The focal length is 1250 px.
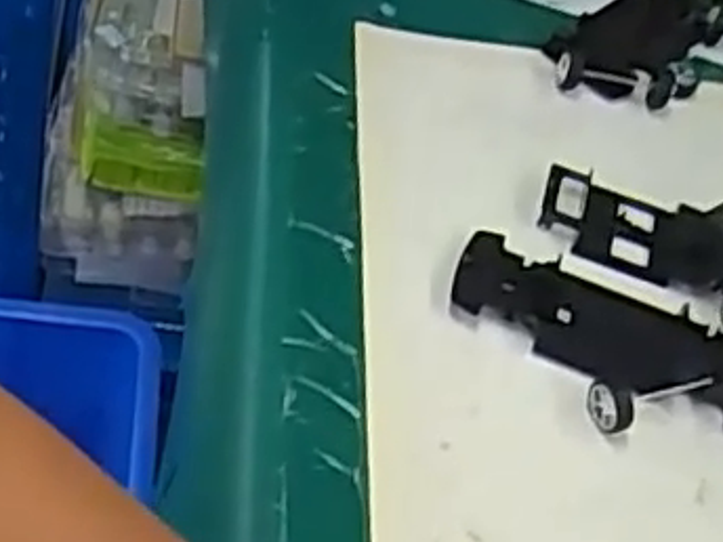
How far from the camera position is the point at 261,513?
43.7 centimetres

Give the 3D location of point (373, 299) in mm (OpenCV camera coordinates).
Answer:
(4, 11, 476)

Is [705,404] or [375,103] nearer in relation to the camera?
[705,404]

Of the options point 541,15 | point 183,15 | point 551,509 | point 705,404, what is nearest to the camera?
point 551,509

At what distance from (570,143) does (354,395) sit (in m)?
0.185

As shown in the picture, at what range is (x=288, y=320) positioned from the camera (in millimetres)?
465

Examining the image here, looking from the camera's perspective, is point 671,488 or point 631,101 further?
point 631,101

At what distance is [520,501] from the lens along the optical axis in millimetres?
438

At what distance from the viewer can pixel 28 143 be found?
3.097 feet

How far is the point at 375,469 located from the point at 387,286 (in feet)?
0.260

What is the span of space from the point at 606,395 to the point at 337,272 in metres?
0.109

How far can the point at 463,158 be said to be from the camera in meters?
0.543

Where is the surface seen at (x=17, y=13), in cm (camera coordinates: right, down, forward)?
(-22.7, -17.0, 80.8)

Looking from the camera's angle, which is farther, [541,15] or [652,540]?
[541,15]

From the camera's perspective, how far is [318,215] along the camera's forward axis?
49.8 centimetres

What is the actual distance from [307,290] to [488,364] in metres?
0.073

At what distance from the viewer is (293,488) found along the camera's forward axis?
1.417 ft

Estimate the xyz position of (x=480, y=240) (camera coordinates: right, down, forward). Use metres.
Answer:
(0.048, -0.013, 0.508)

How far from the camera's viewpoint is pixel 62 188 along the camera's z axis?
1.014 metres

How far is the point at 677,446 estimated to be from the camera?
0.470 m

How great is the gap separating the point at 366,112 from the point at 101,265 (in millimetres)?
545

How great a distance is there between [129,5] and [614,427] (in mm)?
597

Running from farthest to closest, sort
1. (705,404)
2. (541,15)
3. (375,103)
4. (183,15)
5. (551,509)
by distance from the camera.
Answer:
(183,15) > (541,15) > (375,103) > (705,404) > (551,509)
